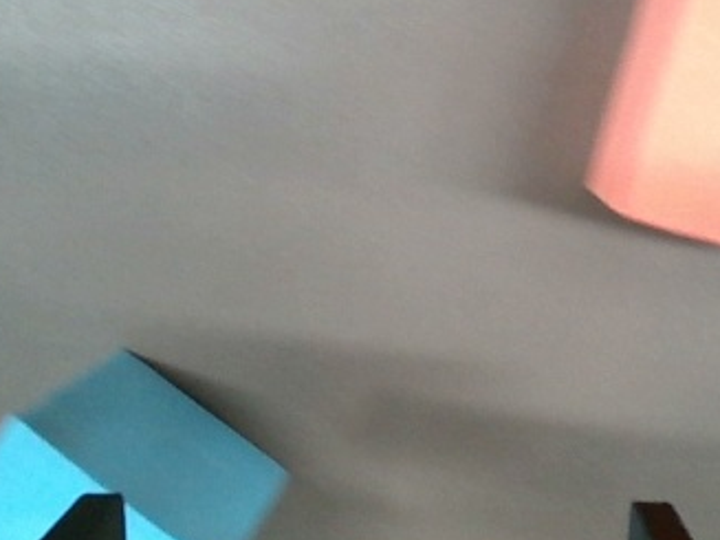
Question: Range to the spot at (364, 122) in meters? Round it.
Answer: 0.24 metres from the camera.

Question: Please tell me the depth of the spot at (258, 272) as seen from the camera. Measure in meters. Round it.
Answer: About 0.25 metres.

Question: Roughly how far is the spot at (1, 386) from the spot at (199, 322) in the actual scene in meters? Round it.
Answer: I get 0.07 metres.

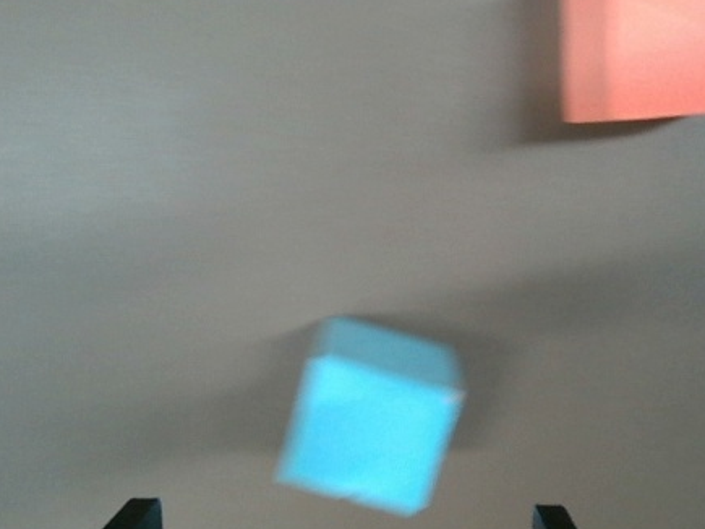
Question: Range to the spot at (209, 171) in meters? Round it.
Answer: 0.30 metres from the camera.

Question: Please tell me the depth of the spot at (143, 351) as seen from the camera. Measure in meters. Round it.
Answer: About 0.32 metres.

Question: Roughly how far is the spot at (143, 351) from the spot at (363, 351) in the actual scene in meters? Round it.
Answer: I get 0.12 metres.

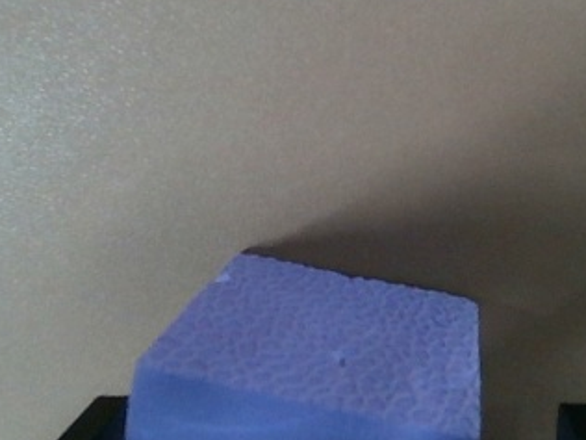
Question: Range to the spot at (379, 134) in meters? Round it.
Answer: 0.16 metres from the camera.

Question: Please tell me the depth of the spot at (52, 307) as seen from the camera. Measure in meters. Round it.
Answer: About 0.19 metres.

Question: Roughly how far is the spot at (379, 134) from the spot at (514, 38) in the actual scene in meters? Round it.
Answer: I get 0.04 metres.

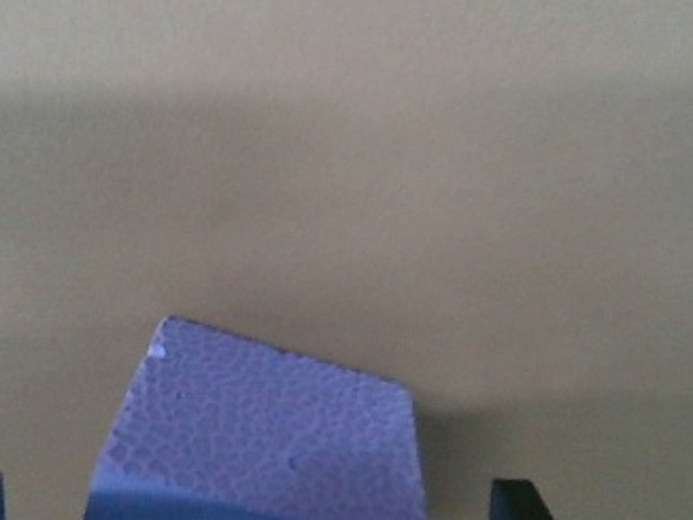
Question: Range to the spot at (409, 359) in meters? Round it.
Answer: 0.19 metres from the camera.

Question: Please tell me the depth of the spot at (228, 185) as seen from the camera. Measure in meters. Round it.
Answer: About 0.18 metres.

Question: Roughly how far is the spot at (683, 429) from the spot at (532, 122) in the actual scene in meters? Round it.
Answer: I get 0.08 metres.

